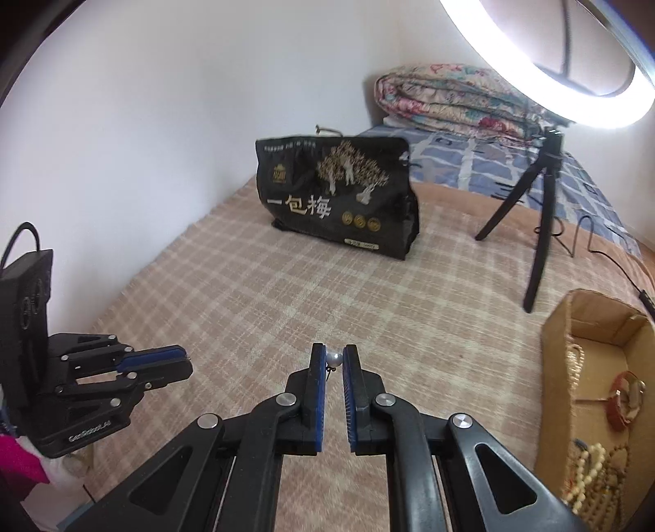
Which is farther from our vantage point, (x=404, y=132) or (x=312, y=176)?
(x=404, y=132)

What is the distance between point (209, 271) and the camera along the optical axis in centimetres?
34.9

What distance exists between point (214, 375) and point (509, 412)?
0.285 metres

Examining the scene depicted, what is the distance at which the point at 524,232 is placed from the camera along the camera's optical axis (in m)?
0.311

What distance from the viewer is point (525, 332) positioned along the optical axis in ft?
0.665

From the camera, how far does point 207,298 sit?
1.013 ft

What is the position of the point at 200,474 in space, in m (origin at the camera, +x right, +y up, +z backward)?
(-0.032, -0.048, -0.043)

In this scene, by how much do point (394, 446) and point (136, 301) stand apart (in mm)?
438

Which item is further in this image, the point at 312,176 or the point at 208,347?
the point at 312,176

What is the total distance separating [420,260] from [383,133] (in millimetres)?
790

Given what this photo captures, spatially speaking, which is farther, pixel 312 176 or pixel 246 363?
pixel 312 176

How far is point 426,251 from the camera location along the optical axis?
31.2cm

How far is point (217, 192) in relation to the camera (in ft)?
1.656

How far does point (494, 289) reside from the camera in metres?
0.251

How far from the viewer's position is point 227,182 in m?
0.518

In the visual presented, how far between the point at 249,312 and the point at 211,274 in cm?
11.0

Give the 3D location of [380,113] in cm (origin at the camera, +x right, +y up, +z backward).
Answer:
(24.6, 82.4, -99.6)
